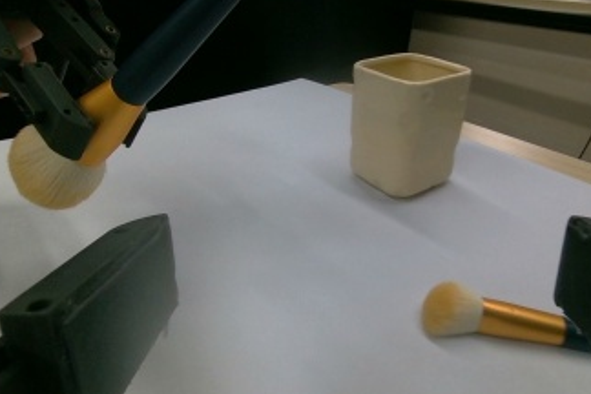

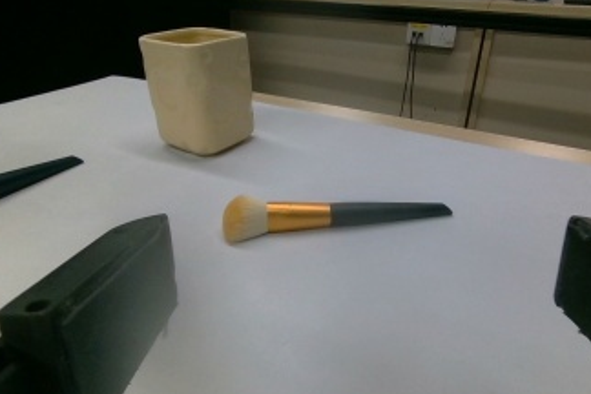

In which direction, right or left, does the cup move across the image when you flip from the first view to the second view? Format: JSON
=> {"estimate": "left"}
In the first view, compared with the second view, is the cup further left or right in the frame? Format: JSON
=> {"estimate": "right"}
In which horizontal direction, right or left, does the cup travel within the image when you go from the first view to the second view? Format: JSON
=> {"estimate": "left"}
